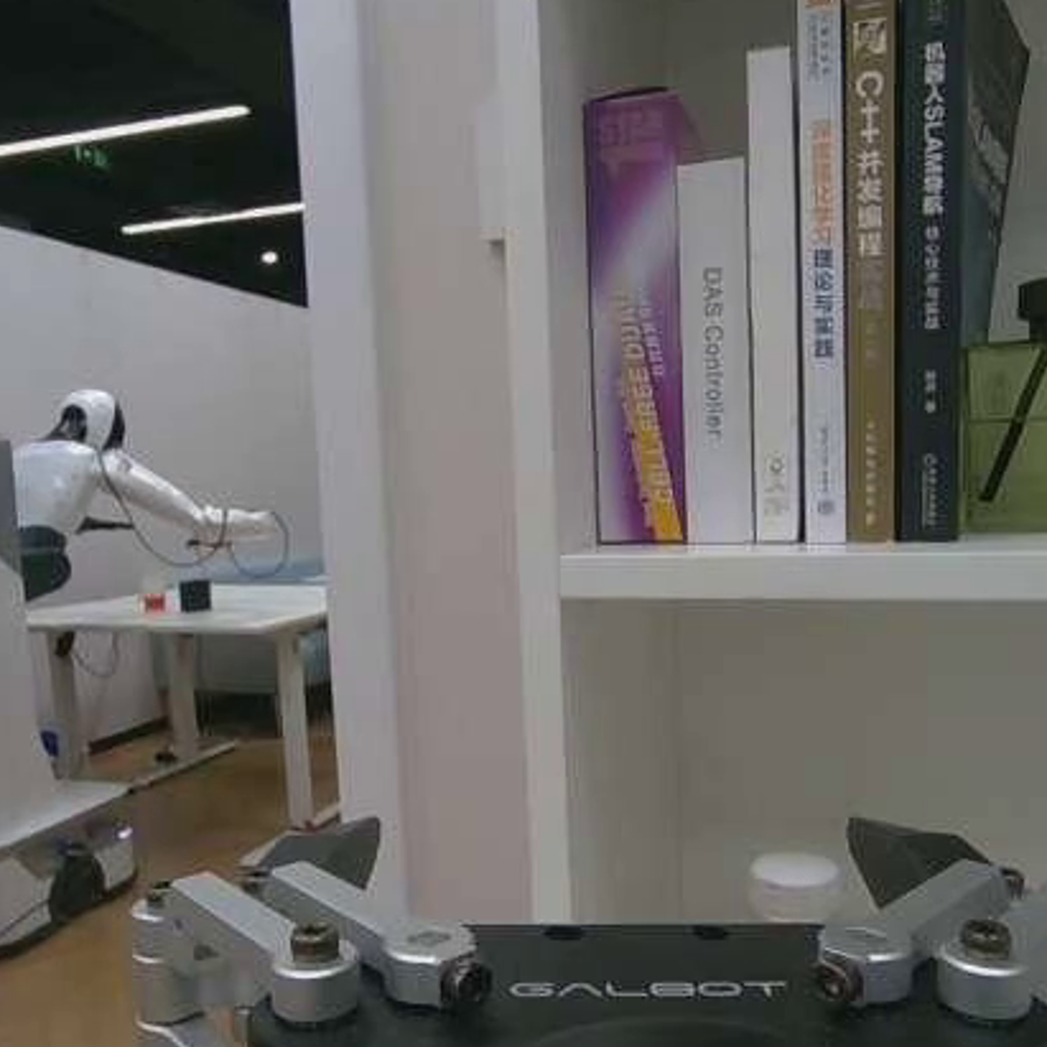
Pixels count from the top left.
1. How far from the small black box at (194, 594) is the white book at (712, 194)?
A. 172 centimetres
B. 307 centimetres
B.
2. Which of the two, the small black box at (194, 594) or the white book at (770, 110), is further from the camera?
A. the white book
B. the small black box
B.
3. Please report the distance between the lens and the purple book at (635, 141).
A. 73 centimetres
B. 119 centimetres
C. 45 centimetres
C.
